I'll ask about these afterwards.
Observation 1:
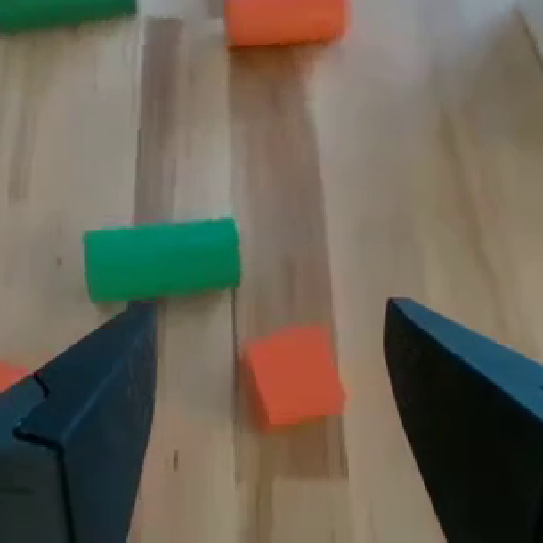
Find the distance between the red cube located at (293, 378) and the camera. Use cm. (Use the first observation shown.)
20.9
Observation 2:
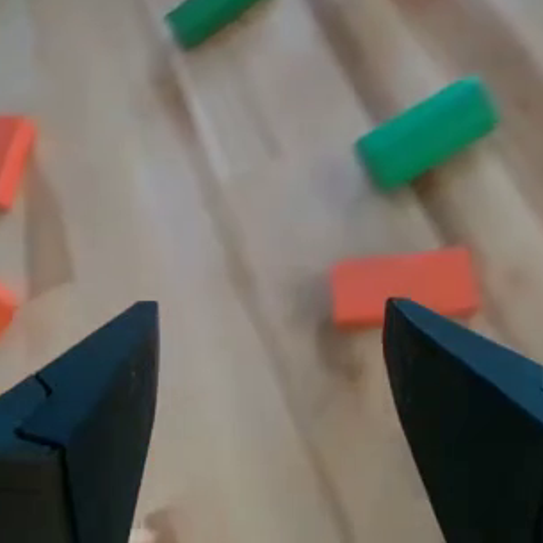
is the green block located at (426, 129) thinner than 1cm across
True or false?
false
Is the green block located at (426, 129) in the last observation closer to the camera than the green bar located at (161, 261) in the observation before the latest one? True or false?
false
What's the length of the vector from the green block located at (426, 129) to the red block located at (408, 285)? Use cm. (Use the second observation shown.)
7.5
